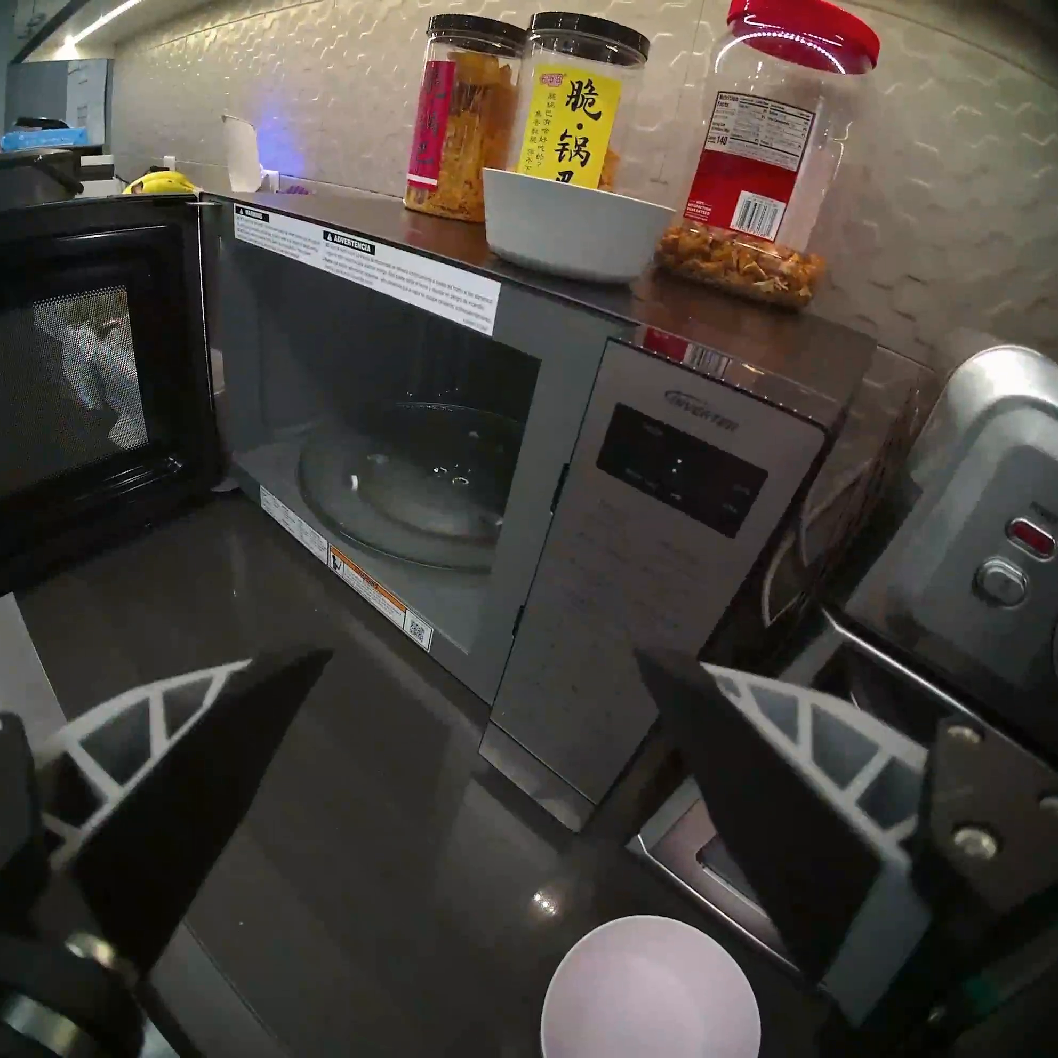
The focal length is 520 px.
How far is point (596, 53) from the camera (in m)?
0.324
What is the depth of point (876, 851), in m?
0.050
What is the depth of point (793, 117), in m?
0.297
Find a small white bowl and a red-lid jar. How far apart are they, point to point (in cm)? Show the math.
Small white bowl: at (564, 229), depth ~ 26.2 cm
Red-lid jar: at (792, 60), depth ~ 29.1 cm
Offset in the image plane ~ 24.6 cm
Depth offset = 29.1 - 26.2 = 2.9 cm
Distance = sqrt(offset in the image plane**2 + depth offset**2) = sqrt(24.6**2 + 2.9**2) = 24.8 cm
